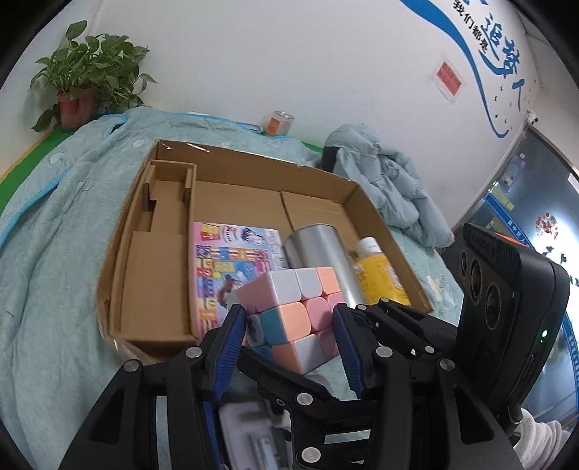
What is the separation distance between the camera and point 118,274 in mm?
173

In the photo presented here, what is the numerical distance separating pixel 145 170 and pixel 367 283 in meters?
0.377

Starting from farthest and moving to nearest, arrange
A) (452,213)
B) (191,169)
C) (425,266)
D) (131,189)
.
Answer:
(452,213) → (425,266) → (191,169) → (131,189)

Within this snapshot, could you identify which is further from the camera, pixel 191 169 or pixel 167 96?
pixel 167 96

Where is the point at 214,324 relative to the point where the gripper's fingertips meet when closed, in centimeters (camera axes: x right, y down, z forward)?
(-8.0, 4.4, 8.9)

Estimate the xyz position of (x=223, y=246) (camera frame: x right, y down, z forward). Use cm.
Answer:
(-8.9, -0.6, 29.0)

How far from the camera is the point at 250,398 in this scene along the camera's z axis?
0.198m

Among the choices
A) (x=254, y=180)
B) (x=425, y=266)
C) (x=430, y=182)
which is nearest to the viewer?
(x=254, y=180)

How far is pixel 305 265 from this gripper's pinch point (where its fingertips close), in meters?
0.167

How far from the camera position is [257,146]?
683mm

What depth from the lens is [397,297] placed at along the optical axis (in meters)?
0.289

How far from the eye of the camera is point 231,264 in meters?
0.279

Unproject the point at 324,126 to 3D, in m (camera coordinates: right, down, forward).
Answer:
(0.163, -0.584, 0.926)

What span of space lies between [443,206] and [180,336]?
7.652 ft

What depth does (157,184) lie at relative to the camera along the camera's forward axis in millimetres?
311

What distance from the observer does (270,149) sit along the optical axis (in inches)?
27.49

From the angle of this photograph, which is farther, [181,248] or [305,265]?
[305,265]

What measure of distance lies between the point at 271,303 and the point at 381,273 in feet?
0.800

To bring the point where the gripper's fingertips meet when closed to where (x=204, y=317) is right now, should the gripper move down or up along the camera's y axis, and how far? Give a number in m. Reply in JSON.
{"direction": "down", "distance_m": 0.038}

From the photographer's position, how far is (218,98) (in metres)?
0.689

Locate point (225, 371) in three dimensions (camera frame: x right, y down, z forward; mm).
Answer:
(-26, 50, 80)

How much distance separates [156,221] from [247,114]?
735 millimetres

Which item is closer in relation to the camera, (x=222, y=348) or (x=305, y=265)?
(x=222, y=348)

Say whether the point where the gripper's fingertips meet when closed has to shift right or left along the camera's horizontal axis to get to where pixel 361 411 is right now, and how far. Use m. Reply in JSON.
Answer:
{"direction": "right", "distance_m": 0.038}

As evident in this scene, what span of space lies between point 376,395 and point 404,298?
27.0 centimetres

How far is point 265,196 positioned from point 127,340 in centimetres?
39.3

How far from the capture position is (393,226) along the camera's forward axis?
657mm
